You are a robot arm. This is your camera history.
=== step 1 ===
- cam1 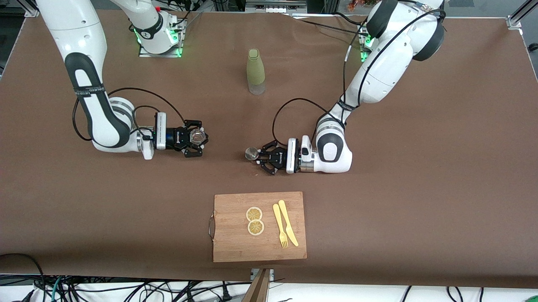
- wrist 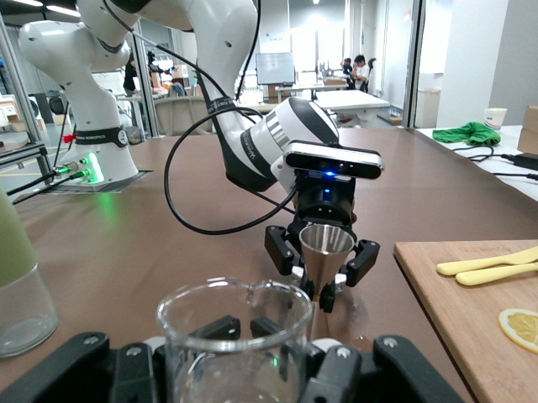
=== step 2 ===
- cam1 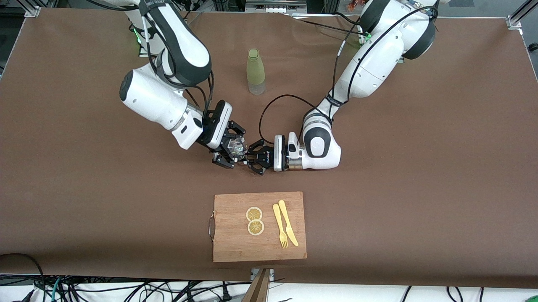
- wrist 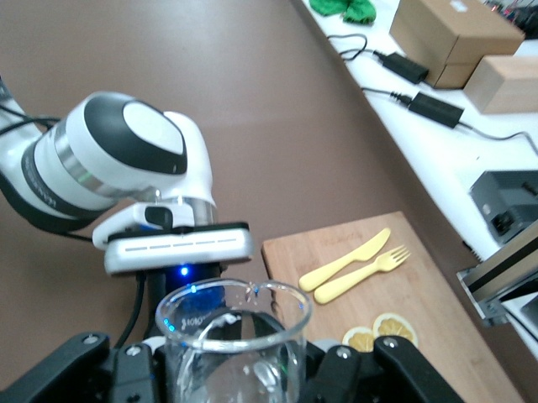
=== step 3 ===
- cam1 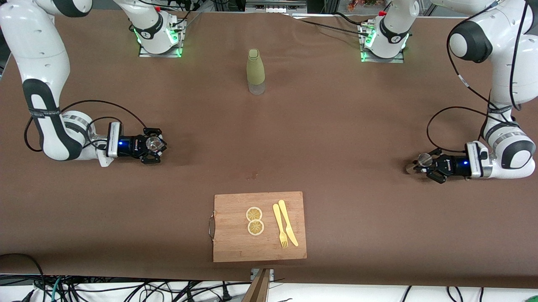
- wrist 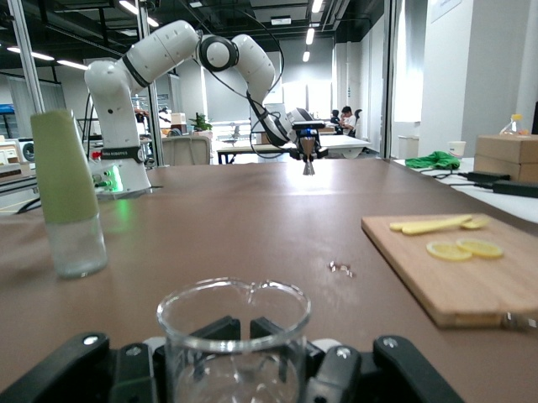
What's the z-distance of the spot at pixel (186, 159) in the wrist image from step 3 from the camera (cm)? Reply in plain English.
Roughly 263.7 centimetres.
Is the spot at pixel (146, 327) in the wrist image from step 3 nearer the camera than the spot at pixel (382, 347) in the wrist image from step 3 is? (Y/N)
N
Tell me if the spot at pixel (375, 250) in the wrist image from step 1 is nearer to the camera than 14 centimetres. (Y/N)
N
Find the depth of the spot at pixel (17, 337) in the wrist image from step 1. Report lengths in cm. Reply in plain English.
That's 34.1 centimetres.
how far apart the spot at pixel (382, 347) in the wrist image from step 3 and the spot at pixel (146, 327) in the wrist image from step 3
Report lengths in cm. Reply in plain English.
Somewhere around 30.7 centimetres.
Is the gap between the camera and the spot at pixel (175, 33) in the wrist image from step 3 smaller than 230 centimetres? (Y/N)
Y
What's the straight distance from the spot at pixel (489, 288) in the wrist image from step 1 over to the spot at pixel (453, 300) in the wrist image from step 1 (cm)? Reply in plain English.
About 5.3 centimetres apart.
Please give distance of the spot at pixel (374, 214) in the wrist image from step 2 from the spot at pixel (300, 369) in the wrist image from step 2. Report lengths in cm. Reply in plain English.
Approximately 48.1 centimetres.
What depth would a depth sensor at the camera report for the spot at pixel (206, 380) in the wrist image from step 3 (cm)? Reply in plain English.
Estimated at 9.3 centimetres.
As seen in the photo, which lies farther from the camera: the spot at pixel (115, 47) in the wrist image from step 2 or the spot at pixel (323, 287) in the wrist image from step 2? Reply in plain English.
The spot at pixel (115, 47) in the wrist image from step 2 lies farther out.
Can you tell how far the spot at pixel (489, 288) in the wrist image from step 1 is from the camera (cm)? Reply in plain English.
Estimated at 37.4 centimetres.
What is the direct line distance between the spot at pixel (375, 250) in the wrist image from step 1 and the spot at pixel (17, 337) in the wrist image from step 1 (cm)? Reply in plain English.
My estimate is 38.4 centimetres.
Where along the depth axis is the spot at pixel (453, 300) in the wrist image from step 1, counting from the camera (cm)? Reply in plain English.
Its depth is about 35.9 centimetres.
